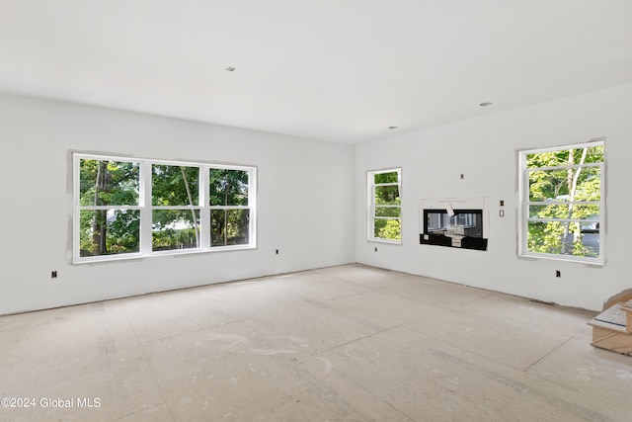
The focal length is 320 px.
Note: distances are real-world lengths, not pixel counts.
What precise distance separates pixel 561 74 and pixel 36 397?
5650 mm

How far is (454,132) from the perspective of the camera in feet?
18.4

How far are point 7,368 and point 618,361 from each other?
5253 millimetres

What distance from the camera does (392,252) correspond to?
22.0 feet

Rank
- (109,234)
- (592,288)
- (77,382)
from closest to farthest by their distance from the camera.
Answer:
(77,382) → (592,288) → (109,234)

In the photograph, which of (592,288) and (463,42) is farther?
(592,288)

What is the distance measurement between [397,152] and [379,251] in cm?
213

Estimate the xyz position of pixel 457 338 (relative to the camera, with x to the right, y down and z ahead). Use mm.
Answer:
(1449, 1303, 3293)

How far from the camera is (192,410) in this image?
215 cm

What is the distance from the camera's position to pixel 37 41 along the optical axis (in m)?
2.80

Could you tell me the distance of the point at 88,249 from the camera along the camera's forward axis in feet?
15.3

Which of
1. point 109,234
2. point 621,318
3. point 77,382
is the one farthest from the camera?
point 109,234

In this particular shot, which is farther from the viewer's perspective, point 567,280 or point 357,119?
point 357,119

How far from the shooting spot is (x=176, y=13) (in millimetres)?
2434

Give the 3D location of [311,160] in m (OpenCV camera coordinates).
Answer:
(-0.09, -1.07, 6.86)

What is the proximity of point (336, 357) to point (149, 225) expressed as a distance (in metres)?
3.72

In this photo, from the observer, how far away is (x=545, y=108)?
14.7 feet

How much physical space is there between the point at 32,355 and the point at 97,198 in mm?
2427

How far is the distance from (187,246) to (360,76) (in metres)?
3.89

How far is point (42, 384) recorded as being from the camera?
2461 mm

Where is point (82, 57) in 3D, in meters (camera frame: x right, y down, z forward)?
(-2.27, -1.49, 3.12)

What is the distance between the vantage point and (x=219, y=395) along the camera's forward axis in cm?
232

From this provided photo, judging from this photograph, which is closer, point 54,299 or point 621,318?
point 621,318
